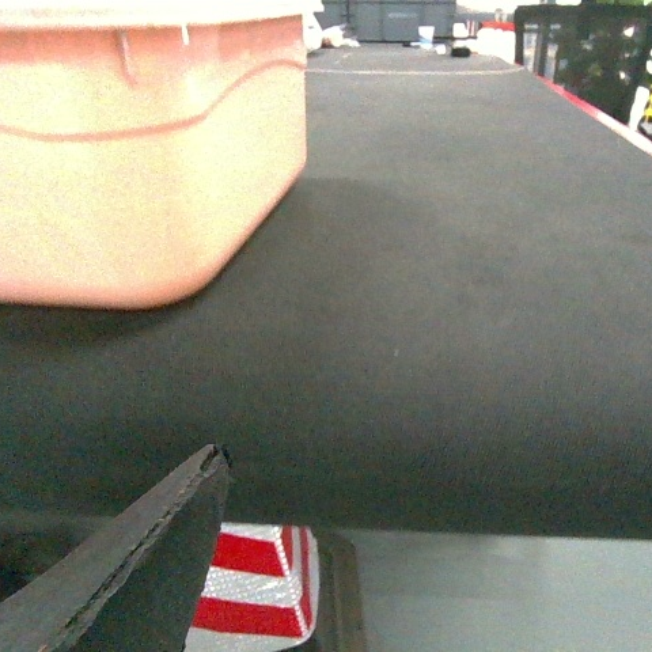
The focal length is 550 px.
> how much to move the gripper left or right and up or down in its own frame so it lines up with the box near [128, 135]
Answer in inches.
Go 5.1 inches to the left and 1.1 inches up.
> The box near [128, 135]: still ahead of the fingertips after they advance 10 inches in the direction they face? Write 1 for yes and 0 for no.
0
